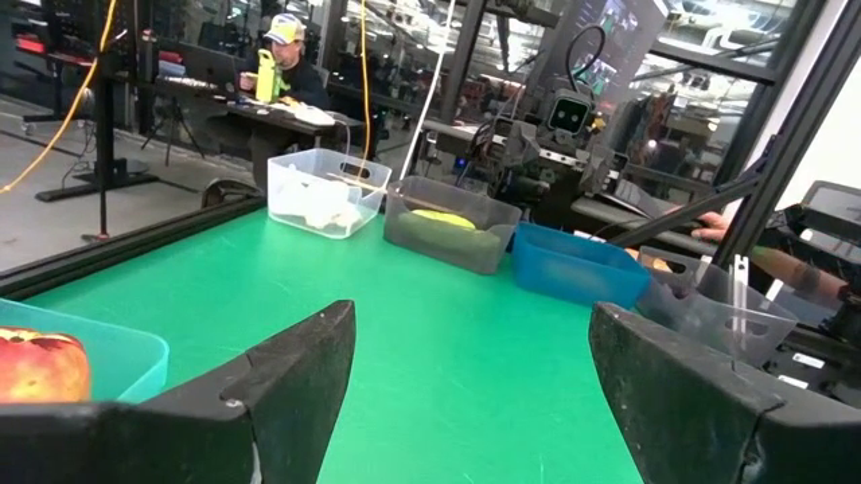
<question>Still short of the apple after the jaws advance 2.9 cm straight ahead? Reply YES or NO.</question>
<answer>YES</answer>
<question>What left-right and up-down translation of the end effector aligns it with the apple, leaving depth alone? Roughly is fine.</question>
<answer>I'd say 18 cm to the left and 6 cm down.</answer>
